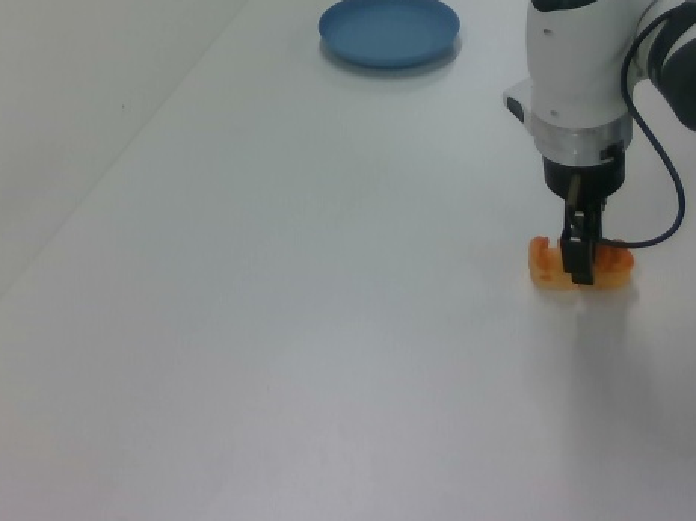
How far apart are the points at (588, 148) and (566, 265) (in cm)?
14.1
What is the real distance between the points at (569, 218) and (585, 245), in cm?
3.3
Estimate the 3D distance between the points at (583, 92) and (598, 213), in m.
0.174
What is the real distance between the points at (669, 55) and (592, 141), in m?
0.109
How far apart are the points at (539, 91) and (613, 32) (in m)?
0.090
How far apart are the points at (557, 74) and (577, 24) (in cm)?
5.2
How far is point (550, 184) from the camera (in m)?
0.896
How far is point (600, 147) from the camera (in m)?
0.824
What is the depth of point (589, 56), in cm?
75.9
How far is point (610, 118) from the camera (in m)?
0.807
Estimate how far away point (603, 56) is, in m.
0.760
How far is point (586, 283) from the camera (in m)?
0.946
